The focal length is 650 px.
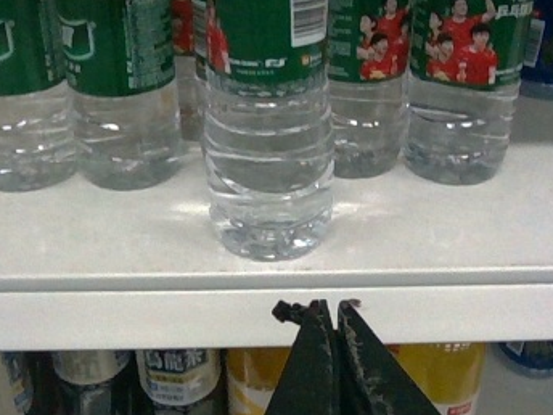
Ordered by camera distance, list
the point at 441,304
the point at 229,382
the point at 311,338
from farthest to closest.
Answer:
1. the point at 229,382
2. the point at 441,304
3. the point at 311,338

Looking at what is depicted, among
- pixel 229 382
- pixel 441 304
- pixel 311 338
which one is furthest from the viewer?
pixel 229 382

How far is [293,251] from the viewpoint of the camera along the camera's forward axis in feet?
1.044

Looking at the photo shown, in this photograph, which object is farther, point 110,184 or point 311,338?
point 110,184

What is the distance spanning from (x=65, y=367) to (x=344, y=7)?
0.347m

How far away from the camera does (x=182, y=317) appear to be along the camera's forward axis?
30.7cm

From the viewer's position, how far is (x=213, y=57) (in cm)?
27.2

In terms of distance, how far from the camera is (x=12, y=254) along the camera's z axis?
0.320 m

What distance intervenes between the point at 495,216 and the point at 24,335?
25.1 centimetres

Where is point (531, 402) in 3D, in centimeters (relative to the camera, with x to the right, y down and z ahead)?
(24.3, 18.7, 62.2)

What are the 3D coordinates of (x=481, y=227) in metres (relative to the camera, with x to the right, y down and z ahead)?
(0.109, 0.011, 0.343)

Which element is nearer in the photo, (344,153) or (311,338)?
(311,338)

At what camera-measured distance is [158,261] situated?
0.317 m

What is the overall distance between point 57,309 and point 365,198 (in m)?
0.176

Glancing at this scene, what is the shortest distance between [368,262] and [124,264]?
120 millimetres

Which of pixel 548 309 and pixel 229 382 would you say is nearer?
pixel 548 309

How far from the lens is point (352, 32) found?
1.107 ft

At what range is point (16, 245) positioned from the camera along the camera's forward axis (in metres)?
0.327

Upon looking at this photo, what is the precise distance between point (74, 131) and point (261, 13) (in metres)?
0.167

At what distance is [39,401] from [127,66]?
30.3 centimetres

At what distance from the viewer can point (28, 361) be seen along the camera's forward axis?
0.480m

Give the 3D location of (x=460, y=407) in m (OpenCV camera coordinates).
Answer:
(0.140, 0.152, 0.493)

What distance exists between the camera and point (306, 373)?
82 mm
